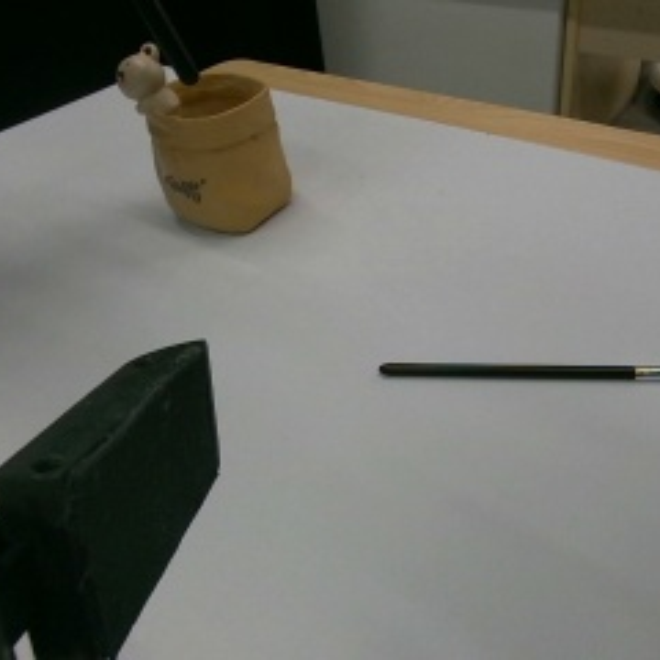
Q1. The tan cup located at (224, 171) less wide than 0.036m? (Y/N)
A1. N

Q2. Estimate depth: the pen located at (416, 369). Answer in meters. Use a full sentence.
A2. From the viewpoint of this photo, the pen located at (416, 369) is 0.276m away.

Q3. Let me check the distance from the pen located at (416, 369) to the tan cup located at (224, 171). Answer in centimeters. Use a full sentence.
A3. The actual distance between the pen located at (416, 369) and the tan cup located at (224, 171) is close to 17.5cm.

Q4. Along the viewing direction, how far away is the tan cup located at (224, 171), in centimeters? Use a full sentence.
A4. From the viewpoint of this photo, the tan cup located at (224, 171) is 35.0cm away.

